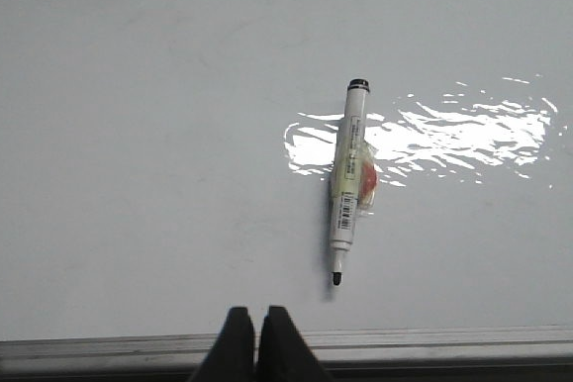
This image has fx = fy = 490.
How much reach is still needed along the approach axis to get level with the marker in cm?
19.1 centimeters

L/R offset to the marker from the tips in cm?
6.0 centimeters right

